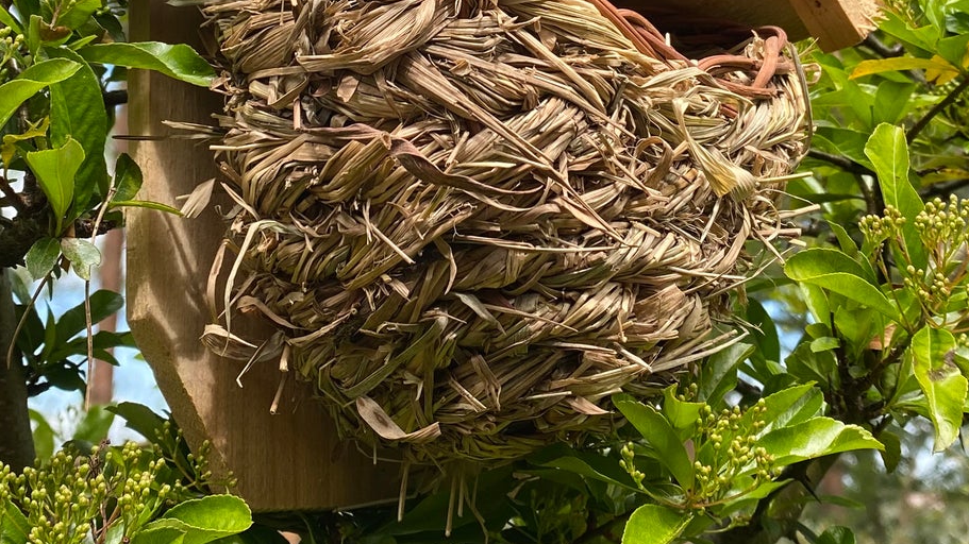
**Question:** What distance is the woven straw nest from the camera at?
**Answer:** About 0.450 meters.

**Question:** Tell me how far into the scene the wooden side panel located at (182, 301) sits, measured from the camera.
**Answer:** About 0.497 meters.

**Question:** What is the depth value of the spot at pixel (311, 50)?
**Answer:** About 0.469 meters.

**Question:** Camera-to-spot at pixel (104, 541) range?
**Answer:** About 0.455 meters.

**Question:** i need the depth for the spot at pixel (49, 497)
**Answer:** About 0.461 meters.

